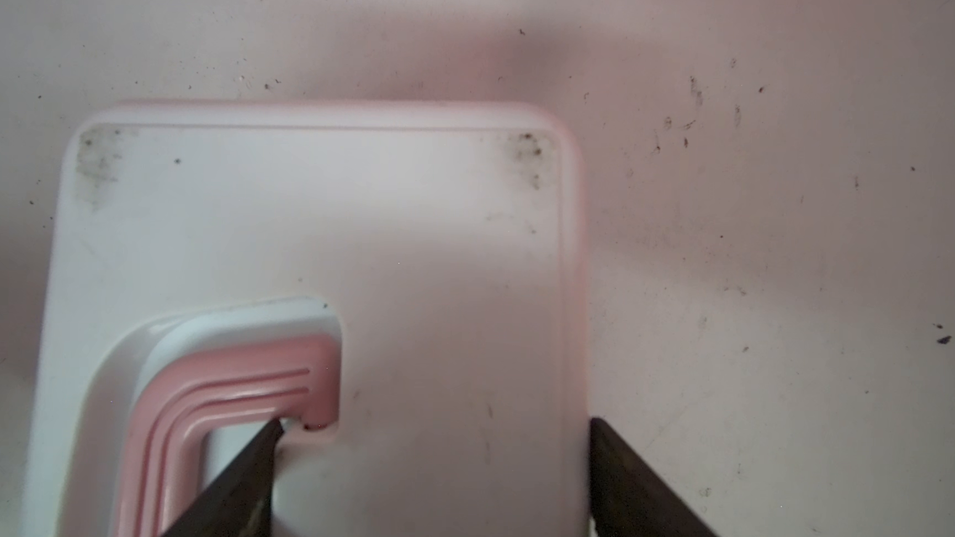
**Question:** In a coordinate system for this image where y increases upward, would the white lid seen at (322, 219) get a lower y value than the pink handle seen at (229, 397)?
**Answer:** No.

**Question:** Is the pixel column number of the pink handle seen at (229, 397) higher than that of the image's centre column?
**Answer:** No.

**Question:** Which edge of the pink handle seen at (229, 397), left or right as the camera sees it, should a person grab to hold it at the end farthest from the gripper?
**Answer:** Left.

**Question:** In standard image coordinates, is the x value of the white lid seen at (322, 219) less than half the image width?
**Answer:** Yes.

